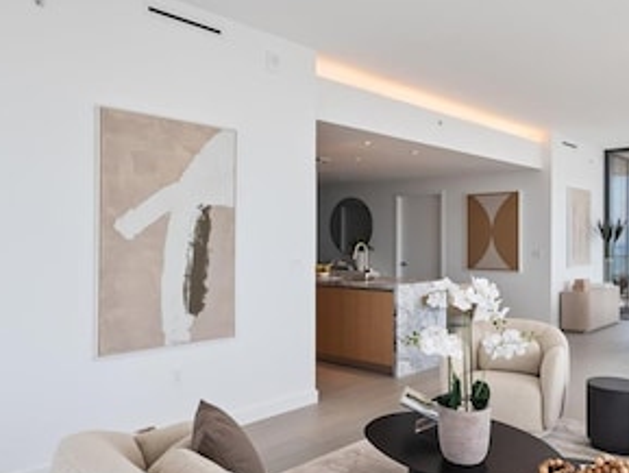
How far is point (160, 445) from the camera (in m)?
2.242
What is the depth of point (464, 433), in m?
2.809
